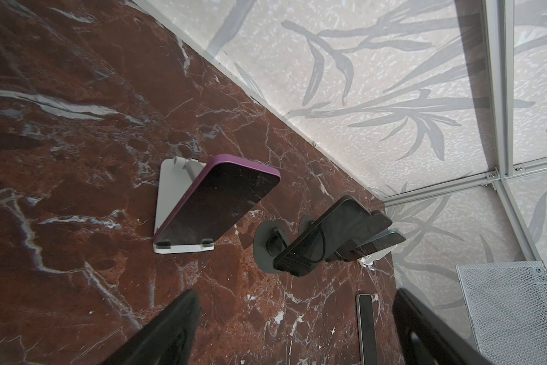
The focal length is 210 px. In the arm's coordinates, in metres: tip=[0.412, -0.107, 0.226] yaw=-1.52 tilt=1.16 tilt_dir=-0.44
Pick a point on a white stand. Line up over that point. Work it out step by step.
White stand: at (180, 170)
Where the gripper would land: (146, 301)
Gap right in the image ≈ -0.005 m (measured in the arm's xy plane; from this camera angle, the point appears right of the landing spot)
Gap up in the image ≈ 0.141 m
Image right, in the arm's axes = (cos(yaw), sin(yaw)) = (cos(-1.52), sin(-1.52)) = (0.051, -0.999)
Image up, in the arm's axes = (-sin(yaw), cos(yaw)) = (0.999, 0.051)
Move = gap right * image right + gap up * image up = -0.005 * (0.051, -0.999) + 0.141 * (0.999, 0.051) = (0.141, 0.012) m
Goal = tip + move = (0.412, -0.107) + (0.141, 0.012) = (0.553, -0.095) m
Length of the move = sqrt(0.141^2 + 0.012^2) = 0.142 m
Lined up before moving (within 0.02 m)? 0.142 >= 0.02, so no
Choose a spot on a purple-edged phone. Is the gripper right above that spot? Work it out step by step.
Purple-edged phone: at (234, 182)
Where the gripper would land: (146, 301)
Gap right in the image ≈ 0.005 m
Gap up in the image ≈ 0.086 m
Image right, in the arm's axes = (cos(yaw), sin(yaw)) = (cos(-1.52), sin(-1.52)) = (0.051, -0.999)
Image up, in the arm's axes = (-sin(yaw), cos(yaw)) = (0.999, 0.051)
Move = gap right * image right + gap up * image up = 0.005 * (0.051, -0.999) + 0.086 * (0.999, 0.051) = (0.086, -0.001) m
Goal = tip + move = (0.412, -0.107) + (0.086, -0.001) = (0.498, -0.108) m
Length of the move = sqrt(0.086^2 + (-0.001)^2) = 0.086 m
Lined up (within 0.02 m)? 0.086 >= 0.02, so no
